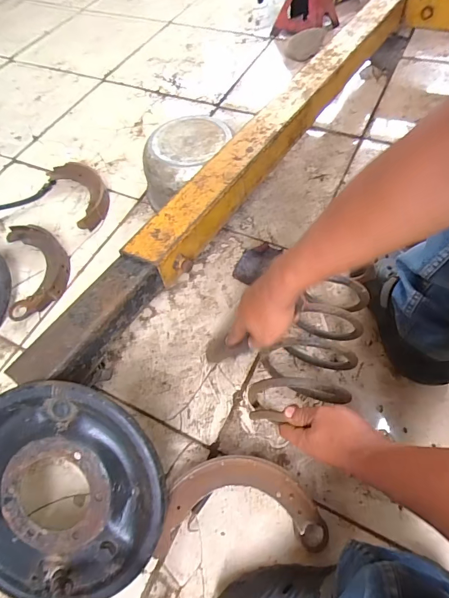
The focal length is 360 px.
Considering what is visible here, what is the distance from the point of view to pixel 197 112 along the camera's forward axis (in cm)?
100.0

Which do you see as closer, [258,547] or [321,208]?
[258,547]

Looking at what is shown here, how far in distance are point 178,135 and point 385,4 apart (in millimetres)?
640

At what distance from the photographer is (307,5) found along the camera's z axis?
1154 millimetres

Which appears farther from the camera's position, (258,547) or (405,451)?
(258,547)

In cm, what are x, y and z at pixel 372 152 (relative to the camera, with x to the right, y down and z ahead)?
(35.3, -35.0, 86.2)

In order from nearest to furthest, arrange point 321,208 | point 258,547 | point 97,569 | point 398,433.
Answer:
point 97,569, point 258,547, point 398,433, point 321,208

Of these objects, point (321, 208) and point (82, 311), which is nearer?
point (82, 311)

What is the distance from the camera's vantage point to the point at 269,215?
78.4 centimetres

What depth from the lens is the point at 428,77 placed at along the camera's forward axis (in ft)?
3.29

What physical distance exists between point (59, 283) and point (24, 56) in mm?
913

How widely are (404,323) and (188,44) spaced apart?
1.12 metres

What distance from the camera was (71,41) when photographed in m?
1.15

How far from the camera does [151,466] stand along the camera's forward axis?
0.42m

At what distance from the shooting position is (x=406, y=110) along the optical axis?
93.3cm

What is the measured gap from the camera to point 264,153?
2.129 feet

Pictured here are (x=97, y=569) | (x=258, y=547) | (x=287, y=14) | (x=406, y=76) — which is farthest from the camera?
(x=287, y=14)

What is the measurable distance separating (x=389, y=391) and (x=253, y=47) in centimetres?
113.2

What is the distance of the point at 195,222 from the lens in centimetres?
56.1

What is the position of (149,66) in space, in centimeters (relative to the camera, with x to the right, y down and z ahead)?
(-22.8, -70.6, 109.3)

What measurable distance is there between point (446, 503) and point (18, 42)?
5.246ft

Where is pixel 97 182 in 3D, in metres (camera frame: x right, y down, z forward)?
(-0.291, -0.267, 0.825)

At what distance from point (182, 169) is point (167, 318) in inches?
11.06
